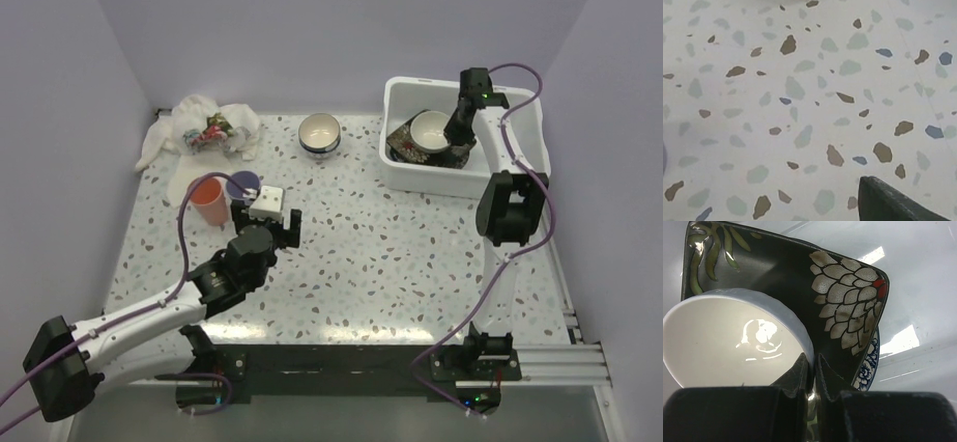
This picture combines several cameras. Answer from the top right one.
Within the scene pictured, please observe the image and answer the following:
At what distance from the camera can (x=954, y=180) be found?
35.6cm

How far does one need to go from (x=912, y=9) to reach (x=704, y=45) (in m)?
0.213

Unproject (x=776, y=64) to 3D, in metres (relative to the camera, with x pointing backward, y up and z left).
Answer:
(-0.407, 0.043, 0.032)

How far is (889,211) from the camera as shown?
0.117 metres

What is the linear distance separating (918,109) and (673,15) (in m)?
0.258

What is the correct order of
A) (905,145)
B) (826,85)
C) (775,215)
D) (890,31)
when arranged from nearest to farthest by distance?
1. (775,215)
2. (905,145)
3. (826,85)
4. (890,31)

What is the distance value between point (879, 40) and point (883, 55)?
0.019 m

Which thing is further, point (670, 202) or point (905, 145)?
point (905, 145)

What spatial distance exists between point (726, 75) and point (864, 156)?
14.6 centimetres

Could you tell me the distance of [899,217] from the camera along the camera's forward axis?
0.110 metres

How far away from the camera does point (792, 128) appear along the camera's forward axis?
0.373 metres

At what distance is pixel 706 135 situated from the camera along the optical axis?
1.202 feet

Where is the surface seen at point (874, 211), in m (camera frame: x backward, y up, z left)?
(-0.131, -0.030, -0.019)

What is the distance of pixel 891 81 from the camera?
40.3 cm

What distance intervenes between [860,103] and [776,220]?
0.422 feet

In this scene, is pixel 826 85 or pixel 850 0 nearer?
pixel 826 85

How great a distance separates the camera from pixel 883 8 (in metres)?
0.448

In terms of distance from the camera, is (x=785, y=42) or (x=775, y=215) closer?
(x=775, y=215)

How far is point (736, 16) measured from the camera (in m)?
0.436

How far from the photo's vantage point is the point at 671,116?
0.374 meters

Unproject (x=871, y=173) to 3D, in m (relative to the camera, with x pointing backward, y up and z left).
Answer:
(-0.356, -0.051, -0.049)

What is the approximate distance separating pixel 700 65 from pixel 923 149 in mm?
215

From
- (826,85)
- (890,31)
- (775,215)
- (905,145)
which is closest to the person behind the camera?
(775,215)
